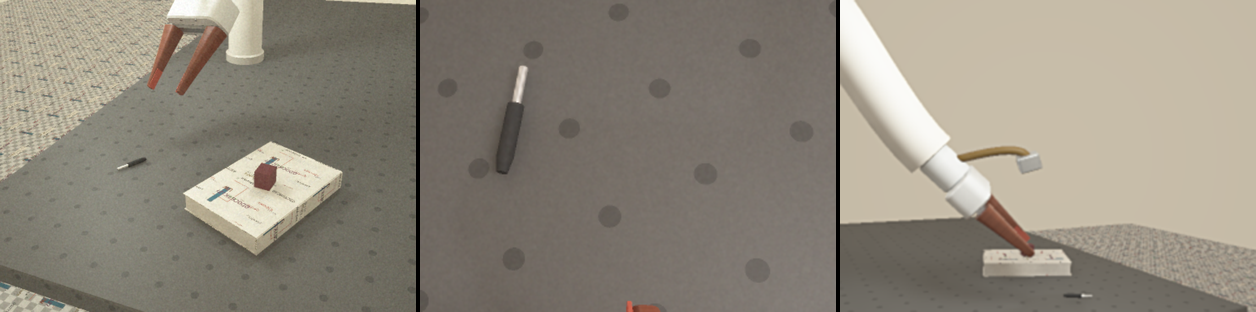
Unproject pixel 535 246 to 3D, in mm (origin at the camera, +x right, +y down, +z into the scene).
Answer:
(-36, 36, 218)

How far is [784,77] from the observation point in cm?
23.8

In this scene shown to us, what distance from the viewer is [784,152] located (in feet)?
0.75

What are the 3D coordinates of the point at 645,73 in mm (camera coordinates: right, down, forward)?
(7, -35, 241)

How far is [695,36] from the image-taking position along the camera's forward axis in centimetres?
24.6

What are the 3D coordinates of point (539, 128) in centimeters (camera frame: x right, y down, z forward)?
(-3.7, -1.2, 23.4)

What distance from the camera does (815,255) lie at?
214mm

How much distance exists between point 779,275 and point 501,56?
14.5 cm

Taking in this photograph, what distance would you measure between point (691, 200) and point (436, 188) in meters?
0.10

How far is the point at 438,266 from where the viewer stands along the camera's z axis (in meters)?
0.22

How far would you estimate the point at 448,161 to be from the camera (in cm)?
23.0

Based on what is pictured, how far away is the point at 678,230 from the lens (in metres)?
0.22

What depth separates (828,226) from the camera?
21.8cm

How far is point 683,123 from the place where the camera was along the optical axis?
233 millimetres
